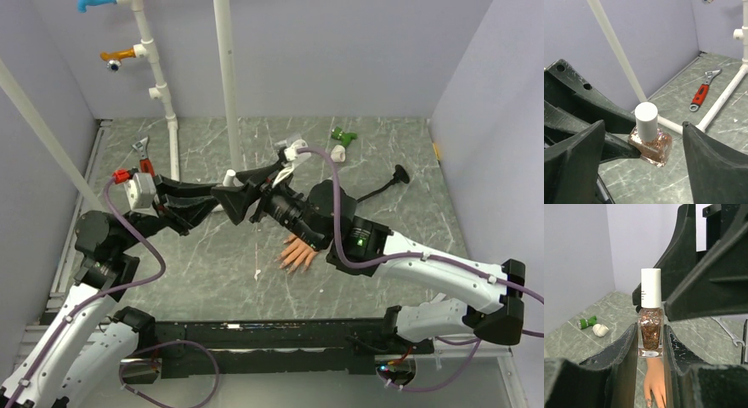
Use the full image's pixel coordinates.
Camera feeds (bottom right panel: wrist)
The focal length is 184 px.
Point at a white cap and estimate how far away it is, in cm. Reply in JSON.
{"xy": [651, 287], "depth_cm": 14.3}
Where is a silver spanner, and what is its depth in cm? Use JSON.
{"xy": [724, 329], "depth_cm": 76.4}
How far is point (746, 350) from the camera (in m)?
0.664
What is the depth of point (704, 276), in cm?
11.8
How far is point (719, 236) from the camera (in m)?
0.198
